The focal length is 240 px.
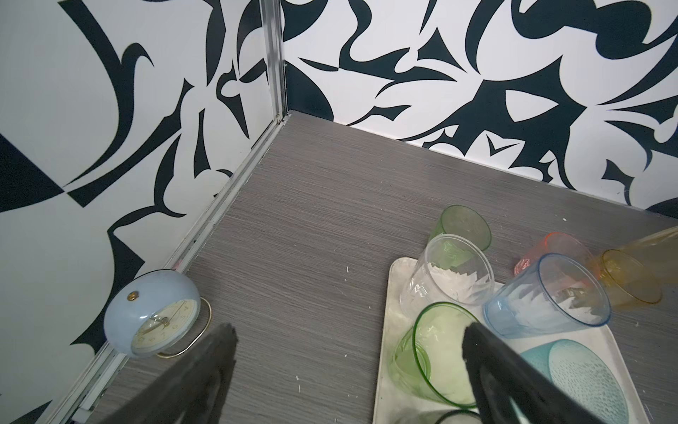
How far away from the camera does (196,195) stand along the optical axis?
43.6 centimetres

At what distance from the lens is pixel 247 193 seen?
0.46 meters

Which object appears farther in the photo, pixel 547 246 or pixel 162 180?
pixel 547 246

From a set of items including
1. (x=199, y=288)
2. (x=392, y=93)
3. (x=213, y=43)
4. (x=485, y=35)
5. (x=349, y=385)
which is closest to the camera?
(x=349, y=385)

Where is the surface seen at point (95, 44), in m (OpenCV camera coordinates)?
(-0.263, -0.157, 0.248)

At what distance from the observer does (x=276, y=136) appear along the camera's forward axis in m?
0.57

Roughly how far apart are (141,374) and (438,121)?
0.68 metres

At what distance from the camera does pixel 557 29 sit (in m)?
0.42

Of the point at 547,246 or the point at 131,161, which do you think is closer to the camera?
the point at 131,161

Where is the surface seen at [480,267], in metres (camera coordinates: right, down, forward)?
(0.164, 0.072, 0.288)

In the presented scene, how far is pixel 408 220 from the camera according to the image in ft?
1.57

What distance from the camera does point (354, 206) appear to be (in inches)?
18.89

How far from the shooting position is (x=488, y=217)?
0.51 metres

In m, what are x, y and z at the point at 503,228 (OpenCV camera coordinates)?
(0.337, 0.048, 0.503)

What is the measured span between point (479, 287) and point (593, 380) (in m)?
0.13

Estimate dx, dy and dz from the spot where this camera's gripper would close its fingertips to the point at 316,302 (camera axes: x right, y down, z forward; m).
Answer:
(-0.044, 0.091, 0.268)

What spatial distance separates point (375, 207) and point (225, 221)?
0.28 m

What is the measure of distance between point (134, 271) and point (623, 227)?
39.13 inches

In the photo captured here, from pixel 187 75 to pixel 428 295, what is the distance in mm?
449

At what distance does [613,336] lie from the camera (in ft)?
1.30

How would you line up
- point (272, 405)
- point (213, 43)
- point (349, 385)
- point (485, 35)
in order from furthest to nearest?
point (485, 35)
point (213, 43)
point (349, 385)
point (272, 405)

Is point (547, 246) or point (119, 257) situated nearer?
point (119, 257)

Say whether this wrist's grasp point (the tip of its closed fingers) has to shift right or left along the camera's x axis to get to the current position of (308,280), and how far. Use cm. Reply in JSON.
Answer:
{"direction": "left", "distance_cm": 6.0}

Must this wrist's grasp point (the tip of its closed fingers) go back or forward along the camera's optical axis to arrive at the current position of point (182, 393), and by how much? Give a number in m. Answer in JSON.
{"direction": "back", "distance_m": 0.028}

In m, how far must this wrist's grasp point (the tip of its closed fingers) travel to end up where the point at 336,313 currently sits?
0.28

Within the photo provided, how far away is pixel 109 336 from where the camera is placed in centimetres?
24.7

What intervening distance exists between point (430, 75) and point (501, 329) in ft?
1.54
